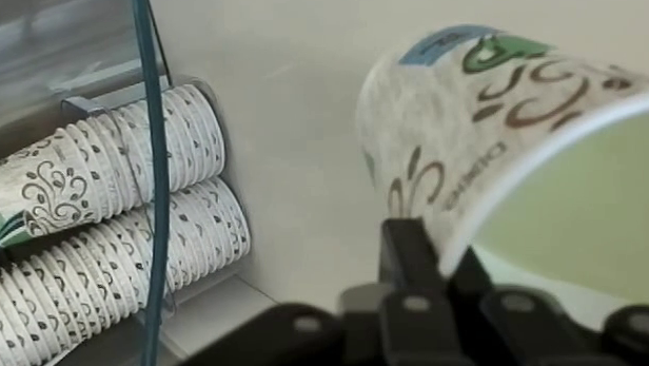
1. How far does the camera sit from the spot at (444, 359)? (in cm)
10.4
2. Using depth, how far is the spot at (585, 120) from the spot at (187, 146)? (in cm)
56.5
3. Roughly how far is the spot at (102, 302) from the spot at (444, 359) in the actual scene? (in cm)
60.0
